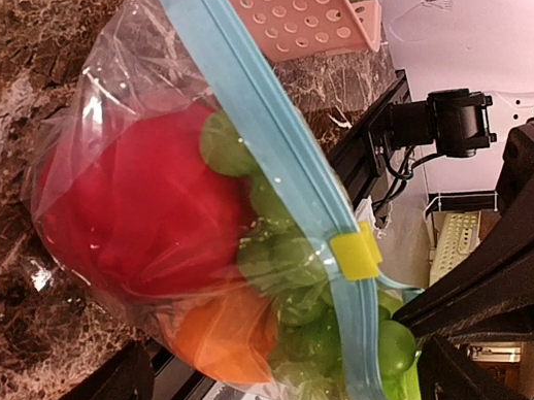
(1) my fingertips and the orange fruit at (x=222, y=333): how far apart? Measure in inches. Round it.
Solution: 1
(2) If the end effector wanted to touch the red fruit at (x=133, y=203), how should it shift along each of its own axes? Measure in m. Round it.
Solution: left: 0.04, up: 0.04, forward: 0.01
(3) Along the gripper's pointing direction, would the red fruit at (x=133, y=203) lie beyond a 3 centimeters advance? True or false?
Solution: false
